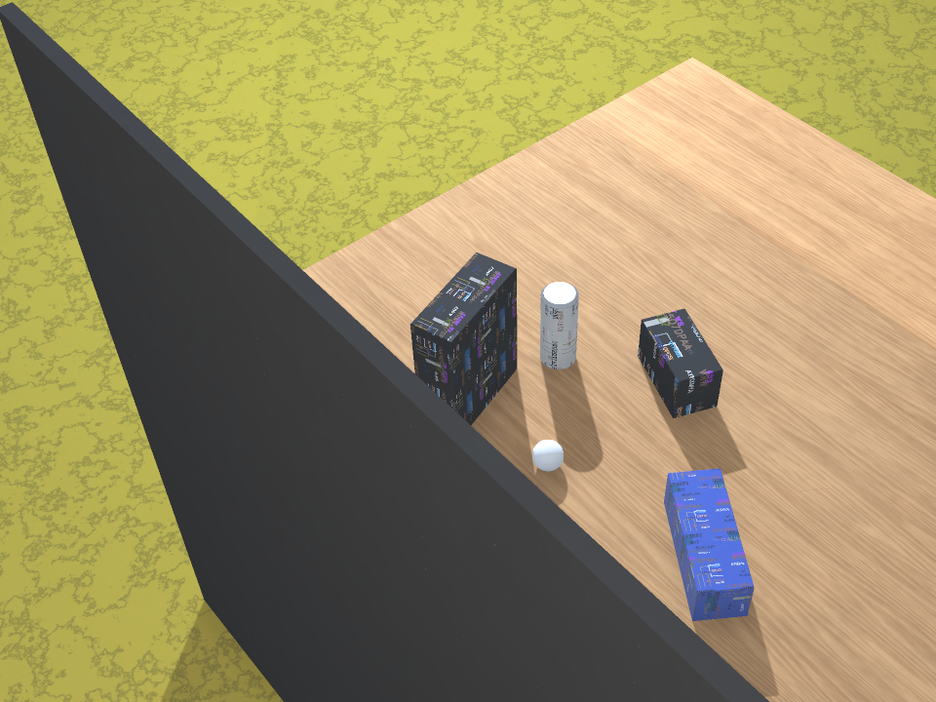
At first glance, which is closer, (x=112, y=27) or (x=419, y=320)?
(x=419, y=320)

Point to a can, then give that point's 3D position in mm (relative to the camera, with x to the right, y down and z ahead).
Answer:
[559,325], at (128, -36, 1748)

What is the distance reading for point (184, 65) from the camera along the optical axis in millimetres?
3550

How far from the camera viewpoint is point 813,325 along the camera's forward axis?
1865 mm

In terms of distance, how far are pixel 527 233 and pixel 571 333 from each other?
12.20 inches

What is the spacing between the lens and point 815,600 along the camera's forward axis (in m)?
1.545

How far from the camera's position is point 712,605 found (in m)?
1.508

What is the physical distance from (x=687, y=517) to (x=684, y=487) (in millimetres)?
45

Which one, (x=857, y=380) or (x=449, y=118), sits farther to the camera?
(x=449, y=118)

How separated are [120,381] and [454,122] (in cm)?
115.7

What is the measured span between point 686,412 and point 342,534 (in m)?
0.605

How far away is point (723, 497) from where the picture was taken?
1.576m

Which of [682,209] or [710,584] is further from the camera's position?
[682,209]

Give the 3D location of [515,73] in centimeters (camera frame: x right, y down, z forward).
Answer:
(13.1, -77.1, 346.9)

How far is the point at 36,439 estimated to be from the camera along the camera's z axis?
2.625 meters

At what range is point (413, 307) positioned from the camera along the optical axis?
191.9 cm

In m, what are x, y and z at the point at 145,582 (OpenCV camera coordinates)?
(-0.613, 0.440, 2.373)

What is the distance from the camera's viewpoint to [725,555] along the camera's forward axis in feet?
4.978
